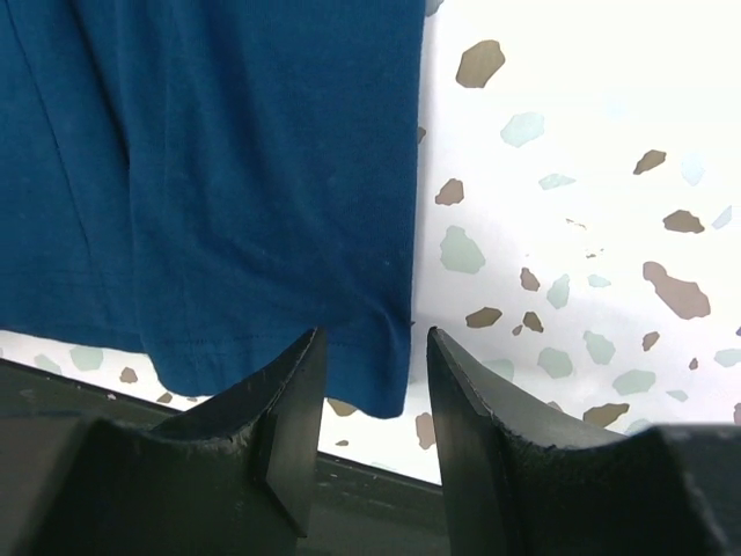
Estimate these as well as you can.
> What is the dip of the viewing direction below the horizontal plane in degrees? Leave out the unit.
65
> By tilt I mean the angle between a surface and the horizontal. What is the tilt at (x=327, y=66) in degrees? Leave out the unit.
5
